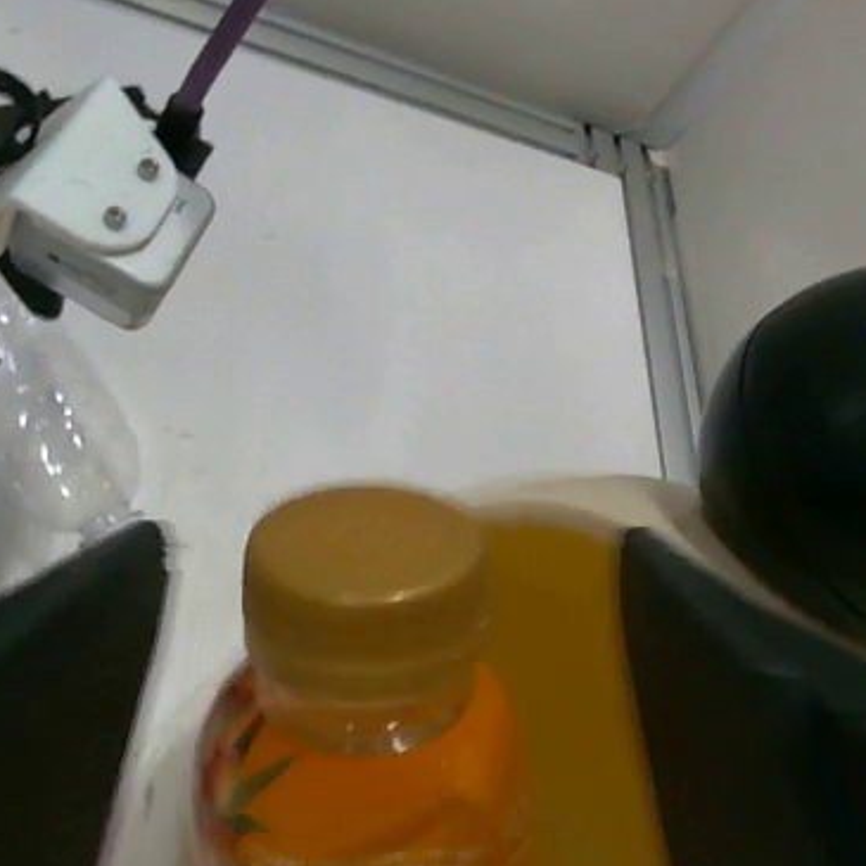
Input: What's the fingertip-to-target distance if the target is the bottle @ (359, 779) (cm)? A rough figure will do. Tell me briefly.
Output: From the fingertips, the distance to the bottle @ (359, 779) comes to 4 centimetres.
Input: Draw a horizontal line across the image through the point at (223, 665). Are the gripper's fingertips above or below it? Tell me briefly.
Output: In the image, the gripper's fingertips are above the point at (223, 665).
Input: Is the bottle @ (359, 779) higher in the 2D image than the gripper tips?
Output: No.
